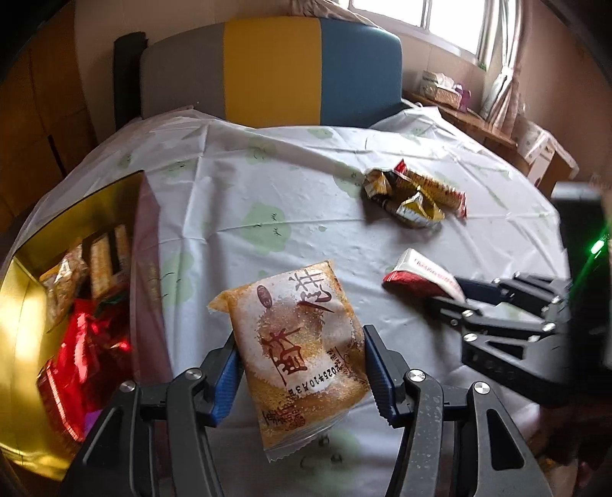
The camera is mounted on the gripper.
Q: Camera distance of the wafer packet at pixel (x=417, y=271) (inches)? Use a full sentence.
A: Relative to the camera, the wafer packet at pixel (x=417, y=271) sits at a depth of 6.9 in.
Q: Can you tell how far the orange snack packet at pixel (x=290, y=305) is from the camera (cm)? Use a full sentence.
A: From the lens, the orange snack packet at pixel (x=290, y=305) is about 10.2 cm away.
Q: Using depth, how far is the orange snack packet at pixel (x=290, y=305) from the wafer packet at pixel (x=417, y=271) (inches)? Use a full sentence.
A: The distance separating the orange snack packet at pixel (x=290, y=305) and the wafer packet at pixel (x=417, y=271) is roughly 4.9 in.
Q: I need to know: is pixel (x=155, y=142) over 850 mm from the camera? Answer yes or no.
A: no
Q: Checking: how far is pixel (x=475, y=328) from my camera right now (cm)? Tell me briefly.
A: The camera sees pixel (x=475, y=328) at a depth of 11.6 cm.
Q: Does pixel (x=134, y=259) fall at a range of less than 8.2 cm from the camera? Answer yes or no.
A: no
